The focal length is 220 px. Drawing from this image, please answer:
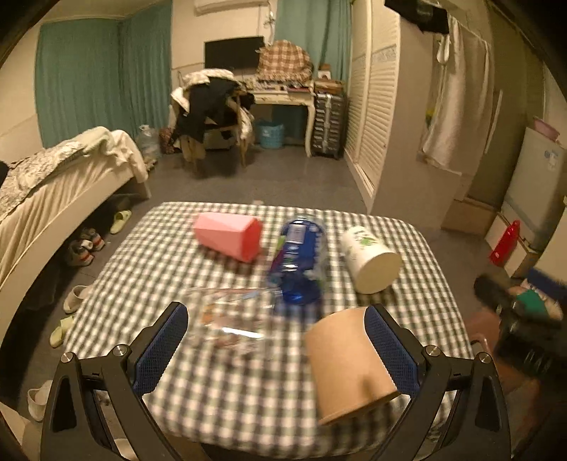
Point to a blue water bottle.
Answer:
[299,262]

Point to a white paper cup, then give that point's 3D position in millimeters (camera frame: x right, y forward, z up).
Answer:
(370,260), at (115, 244, -21)

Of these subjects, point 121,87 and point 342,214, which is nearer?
point 342,214

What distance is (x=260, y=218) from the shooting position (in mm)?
407

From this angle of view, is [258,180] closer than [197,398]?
No

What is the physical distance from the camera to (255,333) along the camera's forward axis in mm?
234

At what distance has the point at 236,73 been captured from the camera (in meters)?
1.99

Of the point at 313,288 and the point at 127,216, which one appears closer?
the point at 313,288

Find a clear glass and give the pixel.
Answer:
(230, 319)

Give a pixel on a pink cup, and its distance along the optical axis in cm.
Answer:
[229, 235], 28.9 cm

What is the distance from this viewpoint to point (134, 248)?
32.8cm

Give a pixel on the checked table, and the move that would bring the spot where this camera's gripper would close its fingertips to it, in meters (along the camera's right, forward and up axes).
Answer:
(230, 390), offset (-0.045, 0.049, -0.113)

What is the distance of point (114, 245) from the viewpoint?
3.564ft

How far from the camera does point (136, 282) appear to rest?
0.28 metres

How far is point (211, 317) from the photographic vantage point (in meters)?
0.25

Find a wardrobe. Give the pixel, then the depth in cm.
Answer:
[376,106], 126.1 cm

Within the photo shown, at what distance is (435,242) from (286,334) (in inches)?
56.03

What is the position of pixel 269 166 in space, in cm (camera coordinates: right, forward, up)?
(-5.6, 197.5, 72.2)

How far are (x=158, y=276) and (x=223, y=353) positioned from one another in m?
0.16

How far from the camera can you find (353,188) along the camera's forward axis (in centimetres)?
170.3

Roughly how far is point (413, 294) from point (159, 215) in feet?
1.60

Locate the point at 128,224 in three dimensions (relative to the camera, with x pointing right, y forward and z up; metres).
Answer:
(-1.001, 1.246, 0.126)

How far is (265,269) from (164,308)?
15.2 cm
